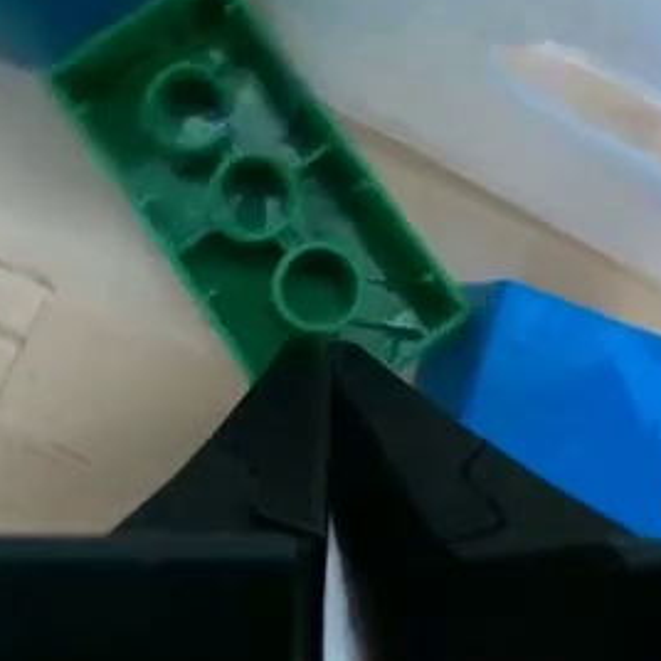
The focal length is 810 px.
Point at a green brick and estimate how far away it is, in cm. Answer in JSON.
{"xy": [247, 201], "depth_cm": 12.1}
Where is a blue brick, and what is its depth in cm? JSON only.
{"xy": [573, 403], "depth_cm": 10.4}
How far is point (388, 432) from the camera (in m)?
0.077
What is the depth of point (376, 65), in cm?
14.1
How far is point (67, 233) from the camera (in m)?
0.137
